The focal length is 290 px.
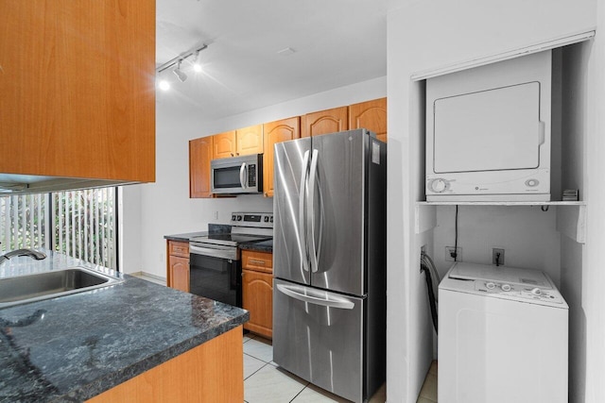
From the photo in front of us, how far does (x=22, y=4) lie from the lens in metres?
0.63

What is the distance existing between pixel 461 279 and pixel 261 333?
180cm

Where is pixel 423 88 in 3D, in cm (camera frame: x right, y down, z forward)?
(79, -75, 192)

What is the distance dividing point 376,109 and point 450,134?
79cm

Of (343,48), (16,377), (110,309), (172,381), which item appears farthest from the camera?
(343,48)

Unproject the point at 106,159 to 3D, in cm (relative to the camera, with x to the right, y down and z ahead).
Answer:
(-52, -11, 77)

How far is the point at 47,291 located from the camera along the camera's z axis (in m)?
1.57

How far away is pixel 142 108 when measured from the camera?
84cm

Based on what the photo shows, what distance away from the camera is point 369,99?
2830mm

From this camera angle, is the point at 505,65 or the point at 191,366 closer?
the point at 191,366

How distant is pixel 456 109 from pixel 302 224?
3.86ft

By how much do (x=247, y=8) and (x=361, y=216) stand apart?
1.45 m

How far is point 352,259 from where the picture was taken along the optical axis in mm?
1862

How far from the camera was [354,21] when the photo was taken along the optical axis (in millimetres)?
1896

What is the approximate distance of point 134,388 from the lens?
737 millimetres

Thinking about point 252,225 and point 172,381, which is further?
point 252,225

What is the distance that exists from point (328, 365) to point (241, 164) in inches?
81.7

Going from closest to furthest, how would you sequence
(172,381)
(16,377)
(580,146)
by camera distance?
(16,377)
(172,381)
(580,146)

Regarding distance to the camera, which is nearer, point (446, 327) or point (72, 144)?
point (72, 144)

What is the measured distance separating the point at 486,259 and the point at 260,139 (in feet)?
7.62

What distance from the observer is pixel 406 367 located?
175cm

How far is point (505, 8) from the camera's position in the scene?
1.47 metres

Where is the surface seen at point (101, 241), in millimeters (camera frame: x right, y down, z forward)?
(-3169, 626, 4598)
